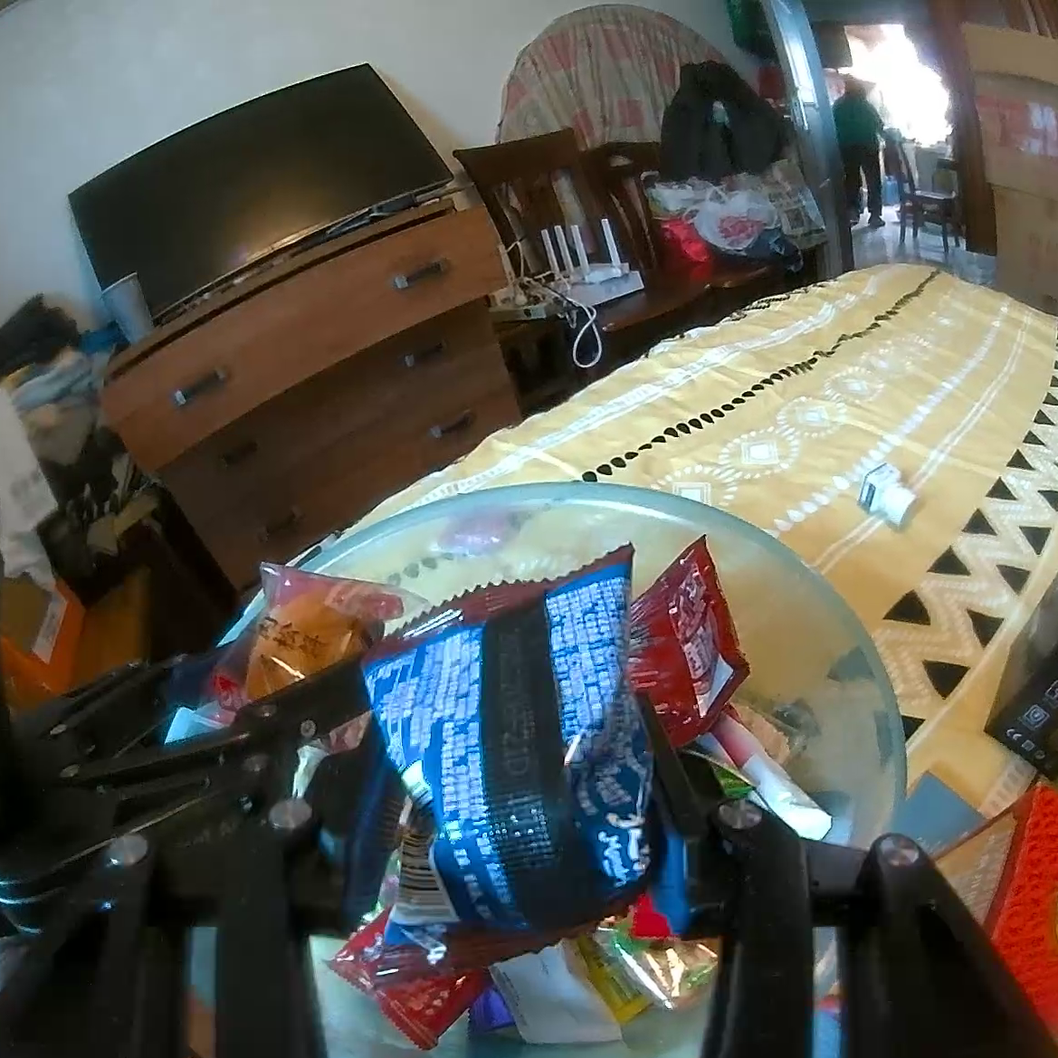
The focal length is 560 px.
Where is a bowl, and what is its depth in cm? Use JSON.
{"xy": [814, 659], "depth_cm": 23.6}
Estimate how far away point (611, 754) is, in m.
0.094
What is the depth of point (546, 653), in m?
0.108
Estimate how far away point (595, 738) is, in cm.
9.3
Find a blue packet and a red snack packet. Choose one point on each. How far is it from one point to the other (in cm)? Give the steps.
Blue packet: pixel (502, 704), depth ~ 10.1 cm
Red snack packet: pixel (688, 663), depth ~ 26.5 cm
Gap in the image plane ~ 9.4 cm
Depth gap = 26.5 - 10.1 = 16.4 cm
Straight-line distance = sqrt(gap in the image plane**2 + depth gap**2) = sqrt(9.4**2 + 16.4**2) = 18.9 cm
